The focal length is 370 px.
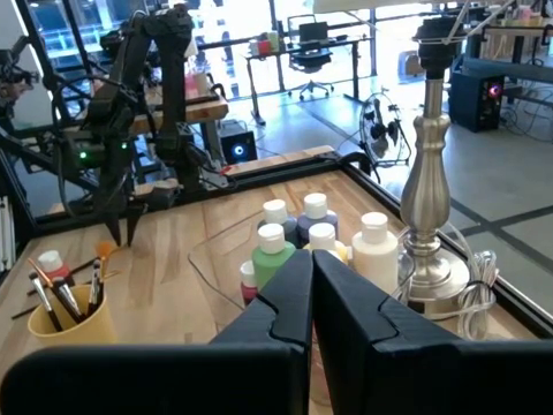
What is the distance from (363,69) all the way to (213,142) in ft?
11.493

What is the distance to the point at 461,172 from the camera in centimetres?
265.3

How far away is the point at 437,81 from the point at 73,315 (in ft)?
1.583

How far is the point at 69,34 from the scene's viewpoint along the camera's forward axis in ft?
7.481

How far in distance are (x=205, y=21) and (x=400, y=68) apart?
8.508 ft

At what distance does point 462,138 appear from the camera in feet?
10.492

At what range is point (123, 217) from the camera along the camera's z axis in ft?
2.654

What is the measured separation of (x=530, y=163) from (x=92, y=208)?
9.556 feet

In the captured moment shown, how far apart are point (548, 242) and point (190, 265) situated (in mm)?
1928

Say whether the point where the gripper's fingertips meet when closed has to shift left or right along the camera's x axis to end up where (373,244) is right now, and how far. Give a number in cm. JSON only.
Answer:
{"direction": "right", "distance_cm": 9.0}

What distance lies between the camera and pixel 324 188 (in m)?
0.848

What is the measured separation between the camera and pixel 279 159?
1.009 metres

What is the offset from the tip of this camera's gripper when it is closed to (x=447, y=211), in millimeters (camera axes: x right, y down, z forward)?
(198, -13, 347)

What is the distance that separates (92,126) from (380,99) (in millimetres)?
2293

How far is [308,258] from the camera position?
98 mm

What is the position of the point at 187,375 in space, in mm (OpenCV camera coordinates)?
(-8, 15, 34)

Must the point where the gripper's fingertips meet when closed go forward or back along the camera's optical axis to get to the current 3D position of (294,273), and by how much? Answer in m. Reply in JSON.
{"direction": "back", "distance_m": 0.021}

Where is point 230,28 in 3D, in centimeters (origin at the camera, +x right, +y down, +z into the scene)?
(-41.8, -165.5, 346.2)

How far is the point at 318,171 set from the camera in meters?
0.923

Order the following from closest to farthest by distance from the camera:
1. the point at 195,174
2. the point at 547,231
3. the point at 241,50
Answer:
the point at 195,174
the point at 547,231
the point at 241,50

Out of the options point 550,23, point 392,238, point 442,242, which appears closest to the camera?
point 392,238

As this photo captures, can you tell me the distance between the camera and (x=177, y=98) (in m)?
0.795

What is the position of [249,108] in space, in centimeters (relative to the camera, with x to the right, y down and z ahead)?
(-31.1, -114.3, 436.6)

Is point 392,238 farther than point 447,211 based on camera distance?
No

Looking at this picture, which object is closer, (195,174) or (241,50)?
(195,174)

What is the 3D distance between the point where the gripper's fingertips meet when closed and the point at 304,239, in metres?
0.362

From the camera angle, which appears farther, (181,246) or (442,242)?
(181,246)
